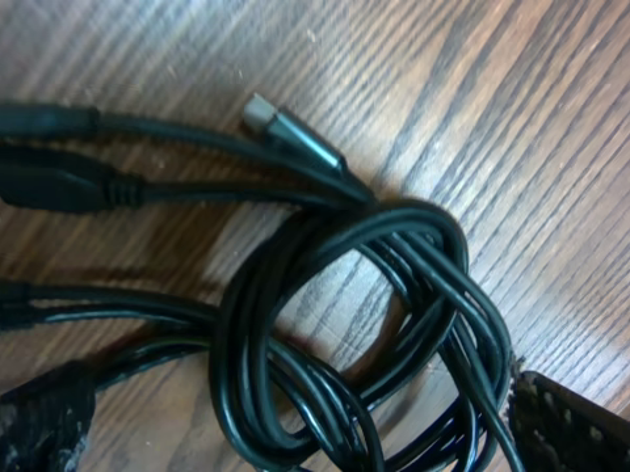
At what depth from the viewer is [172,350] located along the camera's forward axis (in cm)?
13.5

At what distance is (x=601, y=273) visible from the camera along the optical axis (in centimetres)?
17.4

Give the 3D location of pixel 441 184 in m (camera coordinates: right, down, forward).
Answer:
(0.042, -0.017, 0.142)

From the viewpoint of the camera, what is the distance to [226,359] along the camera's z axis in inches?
4.58

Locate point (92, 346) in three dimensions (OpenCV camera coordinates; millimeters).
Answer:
(-70, 35, 133)

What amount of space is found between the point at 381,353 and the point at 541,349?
0.243ft

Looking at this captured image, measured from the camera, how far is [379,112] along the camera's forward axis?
0.421 ft

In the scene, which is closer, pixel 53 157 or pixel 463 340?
pixel 53 157

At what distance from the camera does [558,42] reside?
0.440ft

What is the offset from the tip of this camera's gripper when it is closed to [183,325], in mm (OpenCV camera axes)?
(-39, -6, 38)

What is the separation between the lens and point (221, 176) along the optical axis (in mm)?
123

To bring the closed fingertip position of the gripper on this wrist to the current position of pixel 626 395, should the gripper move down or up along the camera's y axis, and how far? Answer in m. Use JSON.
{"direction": "down", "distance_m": 0.043}

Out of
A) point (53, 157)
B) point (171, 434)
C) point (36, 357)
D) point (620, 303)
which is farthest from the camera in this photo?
point (620, 303)

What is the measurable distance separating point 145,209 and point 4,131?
0.123 ft

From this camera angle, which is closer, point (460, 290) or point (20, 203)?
point (20, 203)

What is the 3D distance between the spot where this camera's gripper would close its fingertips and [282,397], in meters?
0.064

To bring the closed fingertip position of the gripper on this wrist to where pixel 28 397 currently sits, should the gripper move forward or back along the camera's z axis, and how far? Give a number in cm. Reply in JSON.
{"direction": "back", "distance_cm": 2.2}

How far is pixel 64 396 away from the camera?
83mm

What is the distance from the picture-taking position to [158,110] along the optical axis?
0.372ft

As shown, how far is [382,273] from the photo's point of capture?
0.487 feet

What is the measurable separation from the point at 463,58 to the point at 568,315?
0.117 metres

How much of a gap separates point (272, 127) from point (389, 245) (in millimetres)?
52

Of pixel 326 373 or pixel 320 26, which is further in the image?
pixel 326 373

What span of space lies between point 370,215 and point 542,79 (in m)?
0.075

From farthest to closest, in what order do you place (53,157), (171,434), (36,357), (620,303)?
(620,303), (171,434), (36,357), (53,157)

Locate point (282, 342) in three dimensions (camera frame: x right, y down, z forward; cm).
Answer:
(-1.0, 3.4, 13.4)

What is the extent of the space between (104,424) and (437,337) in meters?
0.117
